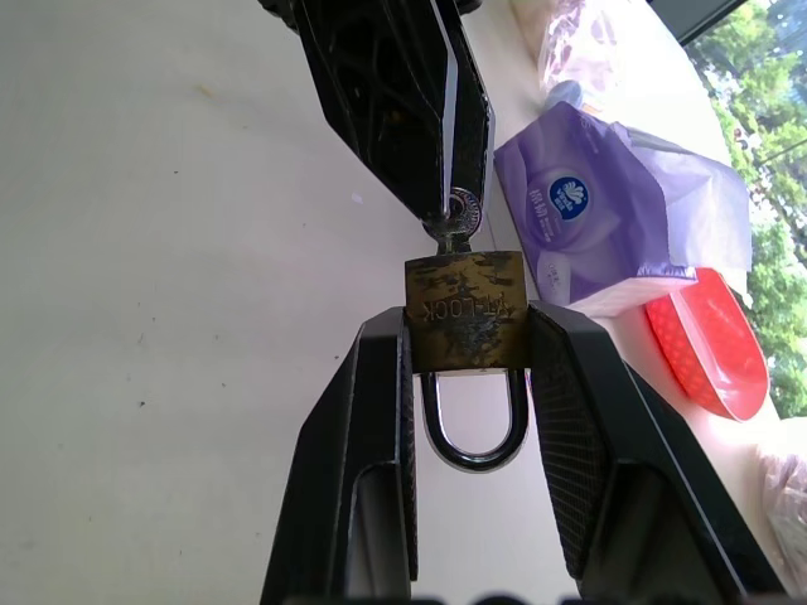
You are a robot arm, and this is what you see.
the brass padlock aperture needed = 2.3 centimeters.
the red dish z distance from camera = 38.1 centimeters.
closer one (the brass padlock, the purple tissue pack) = The brass padlock.
